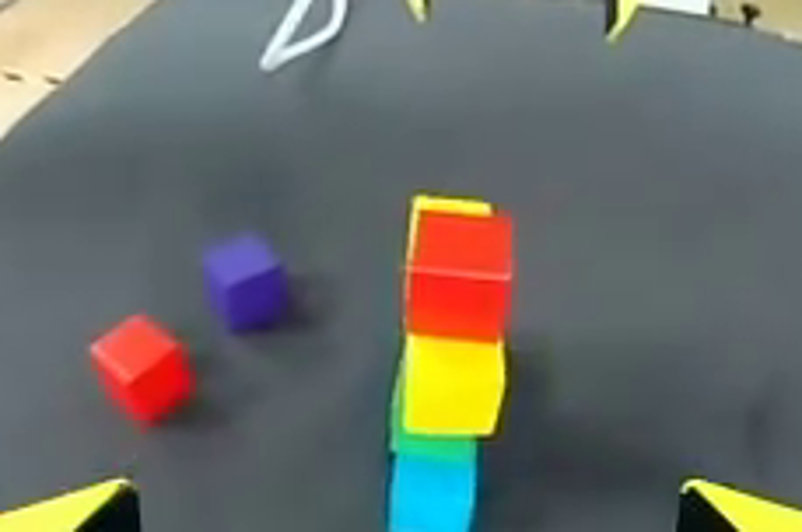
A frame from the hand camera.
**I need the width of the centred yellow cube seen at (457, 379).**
approximately 3.1 cm

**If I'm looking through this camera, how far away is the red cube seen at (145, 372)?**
approximately 28.9 cm

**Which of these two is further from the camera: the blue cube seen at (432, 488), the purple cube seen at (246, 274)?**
the purple cube

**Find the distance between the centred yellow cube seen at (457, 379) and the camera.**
approximately 23.0 cm

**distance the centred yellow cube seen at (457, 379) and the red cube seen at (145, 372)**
approximately 14.1 cm

